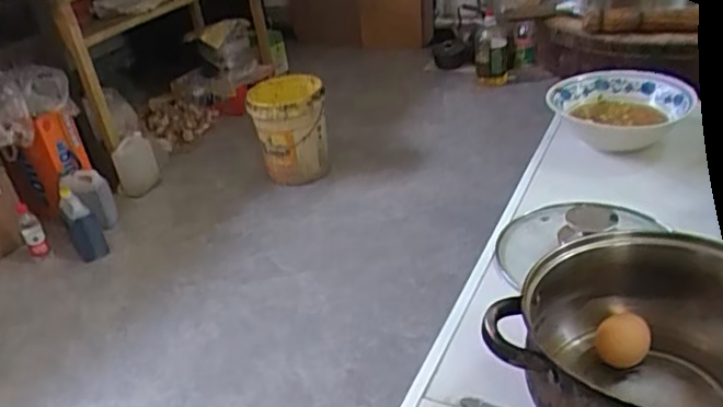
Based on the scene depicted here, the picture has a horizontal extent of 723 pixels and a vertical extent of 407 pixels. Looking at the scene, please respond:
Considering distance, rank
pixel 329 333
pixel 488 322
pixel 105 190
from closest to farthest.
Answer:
pixel 488 322
pixel 329 333
pixel 105 190

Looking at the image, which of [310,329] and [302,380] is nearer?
[302,380]

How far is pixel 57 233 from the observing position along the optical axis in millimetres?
2441

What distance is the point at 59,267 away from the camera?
2470mm

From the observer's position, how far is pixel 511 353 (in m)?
0.496

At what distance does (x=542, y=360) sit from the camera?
487mm

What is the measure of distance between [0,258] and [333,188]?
1314 millimetres

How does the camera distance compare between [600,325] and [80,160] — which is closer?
[600,325]

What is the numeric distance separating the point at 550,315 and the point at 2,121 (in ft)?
7.585

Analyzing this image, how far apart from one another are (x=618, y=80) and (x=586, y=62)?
108 mm

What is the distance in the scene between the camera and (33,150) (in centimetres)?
247.6

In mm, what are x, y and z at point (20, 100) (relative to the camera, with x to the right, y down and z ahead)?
(-1266, -384, 2394)

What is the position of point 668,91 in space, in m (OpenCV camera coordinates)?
(0.445, -0.163, 0.934)

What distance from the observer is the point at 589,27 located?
1.086 meters

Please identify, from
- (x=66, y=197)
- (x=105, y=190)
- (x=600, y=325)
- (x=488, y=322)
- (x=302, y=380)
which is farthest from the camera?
(x=105, y=190)

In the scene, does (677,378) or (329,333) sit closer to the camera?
(677,378)

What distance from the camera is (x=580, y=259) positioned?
0.584m

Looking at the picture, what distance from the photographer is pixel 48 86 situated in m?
2.468

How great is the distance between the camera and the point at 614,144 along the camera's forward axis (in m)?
0.908

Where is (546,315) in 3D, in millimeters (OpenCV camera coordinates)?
(173, 105, 604)

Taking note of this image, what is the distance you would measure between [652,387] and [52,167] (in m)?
2.431

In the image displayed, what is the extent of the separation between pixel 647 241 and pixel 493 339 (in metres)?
0.181

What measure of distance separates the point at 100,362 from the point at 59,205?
0.718m
